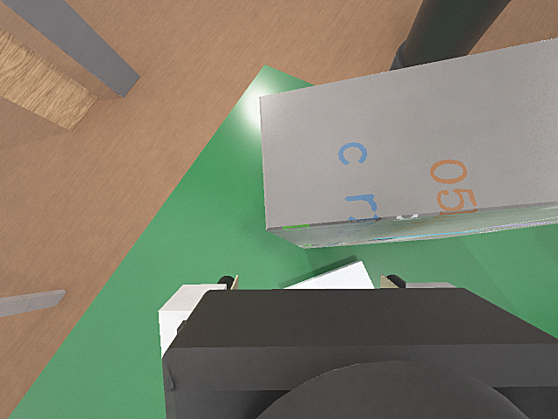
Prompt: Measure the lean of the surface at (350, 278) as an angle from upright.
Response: approximately 90 deg

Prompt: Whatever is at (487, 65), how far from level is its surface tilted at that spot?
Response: approximately 0 deg

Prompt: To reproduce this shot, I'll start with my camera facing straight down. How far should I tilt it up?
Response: approximately 16 deg

